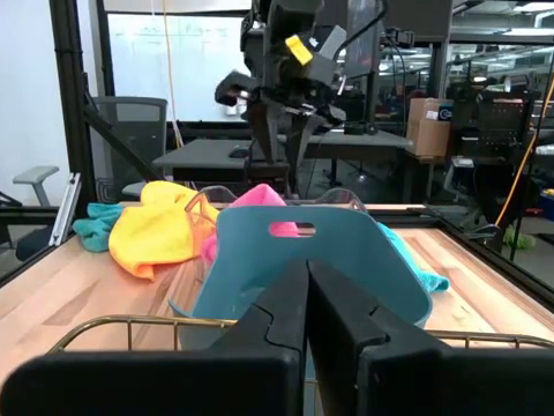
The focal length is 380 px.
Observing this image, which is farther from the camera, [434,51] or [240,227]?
[434,51]

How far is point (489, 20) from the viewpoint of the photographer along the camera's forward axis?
3.552 meters

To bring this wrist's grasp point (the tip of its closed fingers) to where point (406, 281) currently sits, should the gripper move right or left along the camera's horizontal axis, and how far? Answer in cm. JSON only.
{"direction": "right", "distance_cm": 10.2}

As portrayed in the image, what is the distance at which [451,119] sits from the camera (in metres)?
2.534

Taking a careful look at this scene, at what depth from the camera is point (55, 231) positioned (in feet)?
2.199

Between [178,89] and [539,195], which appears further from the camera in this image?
[539,195]

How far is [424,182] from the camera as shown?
9.678ft

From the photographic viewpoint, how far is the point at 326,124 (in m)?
0.536

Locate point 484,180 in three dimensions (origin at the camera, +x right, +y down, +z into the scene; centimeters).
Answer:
(164.9, -21.6, 299.7)

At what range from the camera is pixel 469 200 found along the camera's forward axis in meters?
3.453

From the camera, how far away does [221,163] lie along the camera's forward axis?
115.9cm

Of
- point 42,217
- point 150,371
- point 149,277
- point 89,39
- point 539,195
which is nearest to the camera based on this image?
point 150,371

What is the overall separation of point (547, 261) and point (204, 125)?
304.1 centimetres

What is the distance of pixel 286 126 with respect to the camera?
1.737 ft

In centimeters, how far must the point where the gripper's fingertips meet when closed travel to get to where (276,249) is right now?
38.9

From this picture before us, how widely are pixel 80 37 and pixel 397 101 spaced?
2.877 metres

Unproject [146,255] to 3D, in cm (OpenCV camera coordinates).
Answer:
(-19.7, 7.2, 56.1)

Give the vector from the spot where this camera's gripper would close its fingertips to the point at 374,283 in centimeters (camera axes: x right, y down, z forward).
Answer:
(9.6, 6.3, 29.7)

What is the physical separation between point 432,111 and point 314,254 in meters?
2.395

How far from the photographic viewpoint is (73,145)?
0.705m

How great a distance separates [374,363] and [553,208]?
4545 mm

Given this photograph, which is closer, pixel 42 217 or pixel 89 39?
pixel 42 217

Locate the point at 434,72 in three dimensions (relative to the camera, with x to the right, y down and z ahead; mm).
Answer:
(1261, -1087, 3012)

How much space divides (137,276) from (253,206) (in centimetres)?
20.4

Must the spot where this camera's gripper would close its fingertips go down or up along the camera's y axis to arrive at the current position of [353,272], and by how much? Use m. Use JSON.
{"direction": "down", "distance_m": 0.060}

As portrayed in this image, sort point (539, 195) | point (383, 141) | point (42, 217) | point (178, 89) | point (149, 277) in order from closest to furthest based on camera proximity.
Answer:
point (149, 277) < point (42, 217) < point (383, 141) < point (178, 89) < point (539, 195)

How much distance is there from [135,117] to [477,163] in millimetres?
2165
